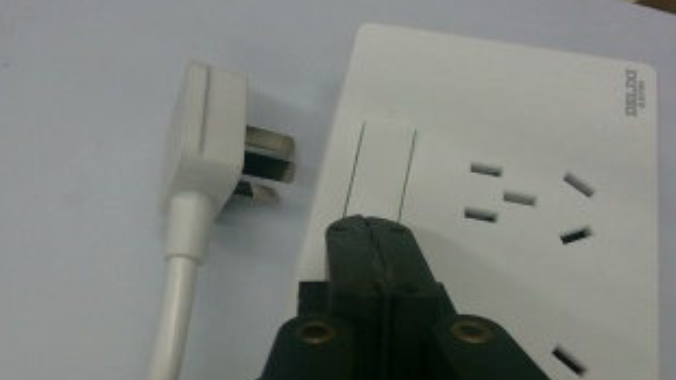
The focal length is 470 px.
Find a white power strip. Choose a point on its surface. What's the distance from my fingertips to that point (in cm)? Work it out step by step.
Where the fingertips would meet: at (359, 265), depth ≈ 11.2 cm
White power strip: at (491, 149), depth ≈ 12.7 cm
Ahead = object depth - fingertip depth = 12.7 - 11.2 = 1.5 cm
Right of the fingertips ≈ 3.7 cm
Down from the fingertips ≈ -3.0 cm
Straight-line distance = √(ahead² + right² + down²) = √(1.5² + 3.7² + (-3.0)²) = 5.0 cm
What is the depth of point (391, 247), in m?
0.088
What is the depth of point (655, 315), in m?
0.109
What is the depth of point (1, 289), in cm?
14.3
